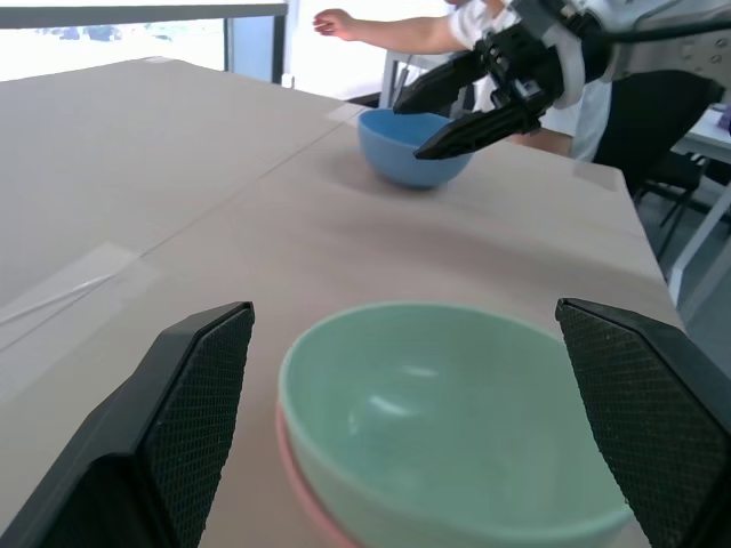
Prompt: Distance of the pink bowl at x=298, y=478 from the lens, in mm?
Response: 164

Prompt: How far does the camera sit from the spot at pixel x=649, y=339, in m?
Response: 0.071

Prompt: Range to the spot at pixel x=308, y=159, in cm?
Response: 50.9

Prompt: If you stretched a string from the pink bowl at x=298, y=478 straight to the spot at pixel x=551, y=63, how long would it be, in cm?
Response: 28.4

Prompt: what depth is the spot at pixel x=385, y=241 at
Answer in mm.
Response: 384

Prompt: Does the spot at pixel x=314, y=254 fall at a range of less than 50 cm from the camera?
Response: yes

